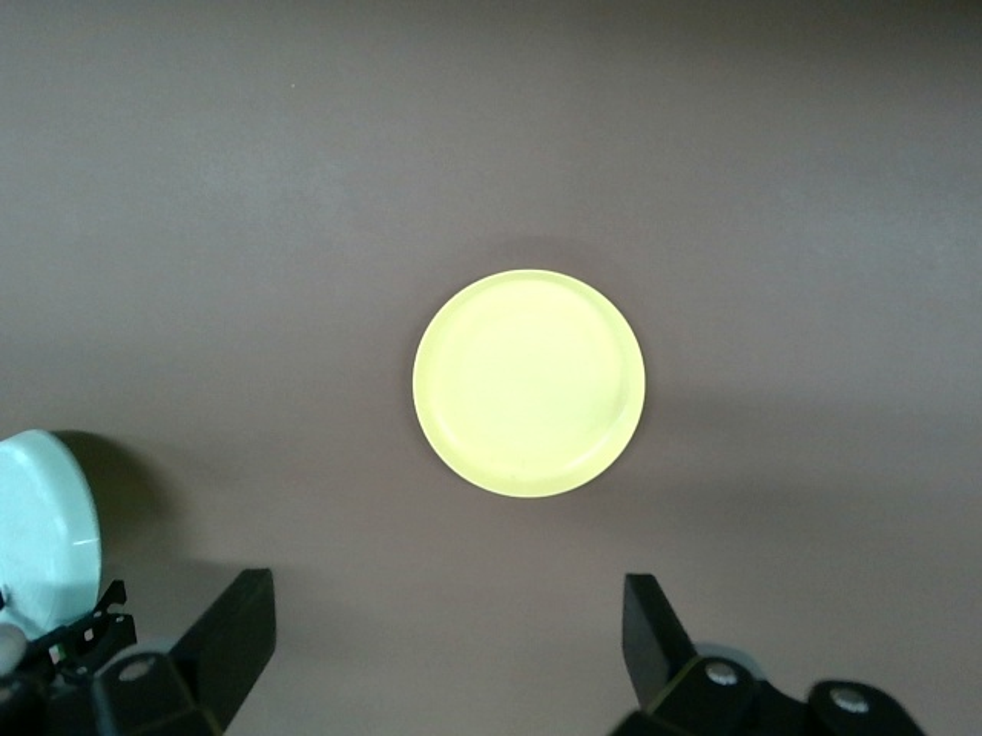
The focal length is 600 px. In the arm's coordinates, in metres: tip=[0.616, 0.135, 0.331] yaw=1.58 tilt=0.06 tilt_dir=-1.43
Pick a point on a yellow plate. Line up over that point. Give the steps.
Yellow plate: pixel (530, 364)
Going straight down, the gripper lands at: (500, 393)
Error right in the picture ≈ 0.024 m
Error up in the picture ≈ 0.024 m
Picture right, in the arm's axes = (cos(yaw), sin(yaw)) = (cos(1.58), sin(1.58)) = (-0.009, 1.000)
Picture up, in the arm's axes = (-sin(yaw), cos(yaw)) = (-1.000, -0.009)
Move = error right · picture right + error up · picture up = 0.024 · (-0.009, 1.000) + 0.024 · (-1.000, -0.009) = (-0.024, 0.024) m
Goal = tip + move = (0.616, 0.135) + (-0.024, 0.024) = (0.592, 0.159) m
Length of the move = √((-0.024)² + 0.024²) = 0.034 m
Lined up before the move (within 0.02 m)? 0.034 ≥ 0.02, so no
